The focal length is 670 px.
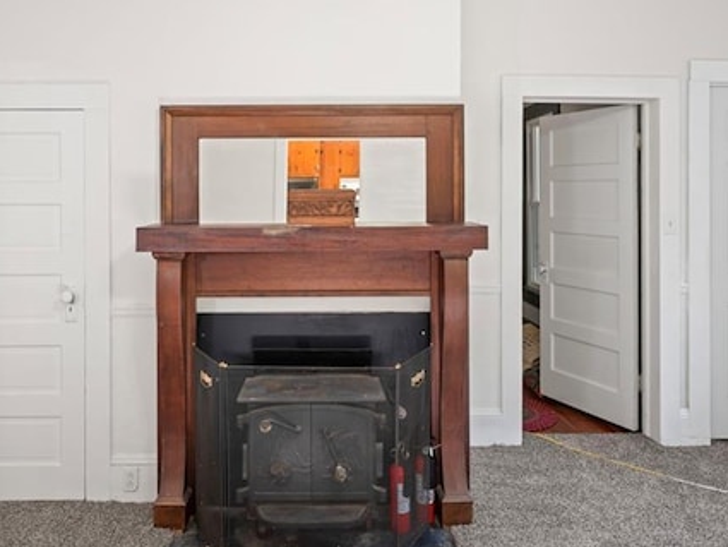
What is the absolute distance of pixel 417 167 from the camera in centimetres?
293

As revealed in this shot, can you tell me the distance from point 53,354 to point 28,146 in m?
0.95

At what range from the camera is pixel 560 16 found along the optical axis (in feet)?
12.1

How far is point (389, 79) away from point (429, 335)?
1160mm

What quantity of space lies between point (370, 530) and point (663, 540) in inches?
46.2

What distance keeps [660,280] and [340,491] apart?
229 cm

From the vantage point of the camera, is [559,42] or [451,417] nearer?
[451,417]

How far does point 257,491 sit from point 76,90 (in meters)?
1.91

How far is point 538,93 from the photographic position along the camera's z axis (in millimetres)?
3693

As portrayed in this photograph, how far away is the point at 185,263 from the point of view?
2805 mm

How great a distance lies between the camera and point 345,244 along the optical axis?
2.65m

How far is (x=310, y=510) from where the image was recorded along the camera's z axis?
100 inches

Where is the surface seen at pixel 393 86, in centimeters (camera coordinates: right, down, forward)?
(13, -85, 299)

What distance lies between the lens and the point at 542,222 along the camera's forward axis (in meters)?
4.67

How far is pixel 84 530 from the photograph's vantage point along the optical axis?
107 inches

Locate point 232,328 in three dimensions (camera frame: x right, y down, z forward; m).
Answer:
(-0.58, 0.24, 2.92)

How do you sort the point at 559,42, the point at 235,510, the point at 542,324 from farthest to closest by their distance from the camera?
the point at 542,324 → the point at 559,42 → the point at 235,510

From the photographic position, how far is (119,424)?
3.01 meters

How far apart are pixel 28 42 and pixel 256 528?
2323 mm

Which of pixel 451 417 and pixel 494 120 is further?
pixel 494 120

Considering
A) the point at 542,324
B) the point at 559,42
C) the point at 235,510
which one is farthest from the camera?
the point at 542,324

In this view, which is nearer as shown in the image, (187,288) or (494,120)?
(187,288)

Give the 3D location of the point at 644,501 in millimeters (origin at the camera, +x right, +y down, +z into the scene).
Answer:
(1250, 1014, 3112)
